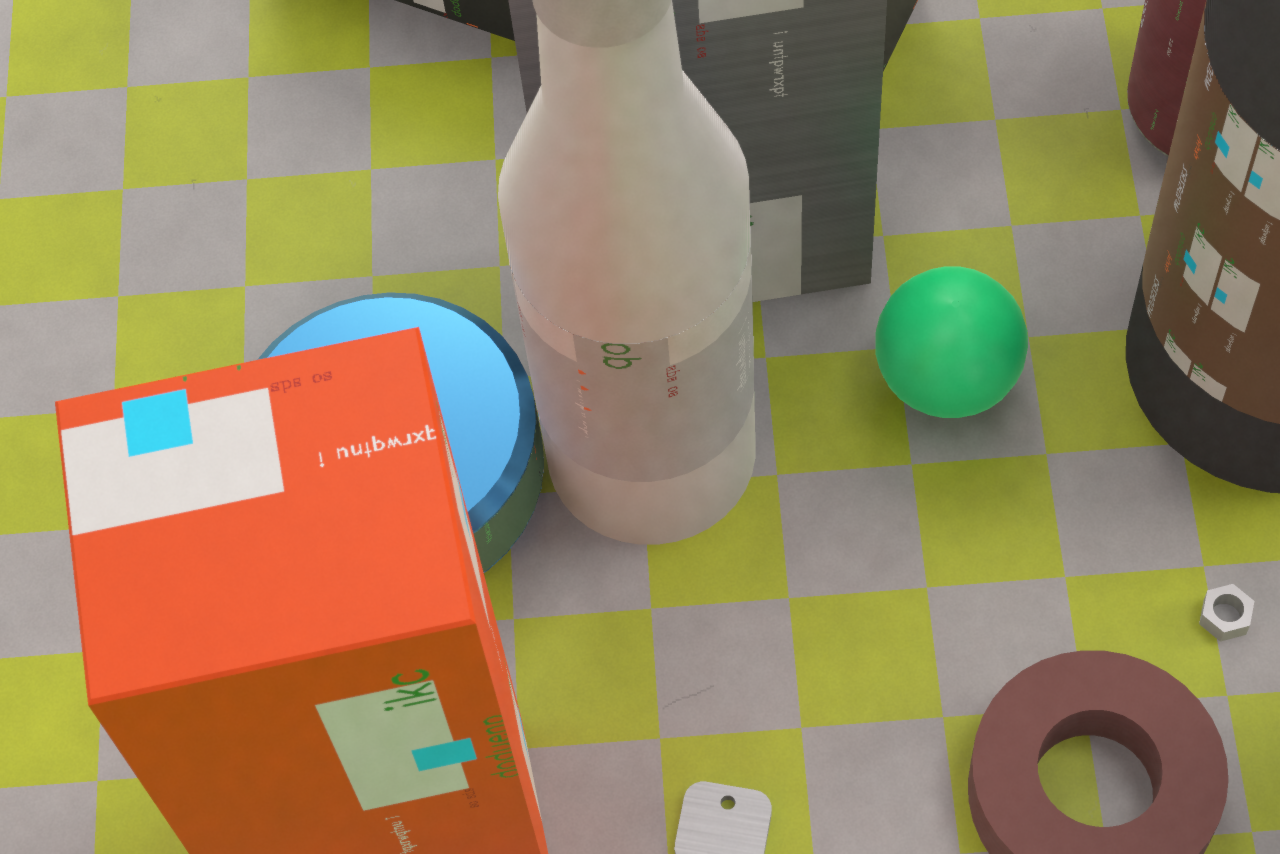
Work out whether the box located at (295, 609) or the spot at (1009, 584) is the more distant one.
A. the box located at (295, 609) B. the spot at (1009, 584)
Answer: B
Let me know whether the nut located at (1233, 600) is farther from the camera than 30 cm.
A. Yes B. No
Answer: A
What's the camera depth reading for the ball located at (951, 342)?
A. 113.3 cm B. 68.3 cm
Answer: B
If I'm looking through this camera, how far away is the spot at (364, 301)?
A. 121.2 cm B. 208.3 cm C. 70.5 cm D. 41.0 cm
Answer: C
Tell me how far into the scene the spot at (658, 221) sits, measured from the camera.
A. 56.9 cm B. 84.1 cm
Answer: A
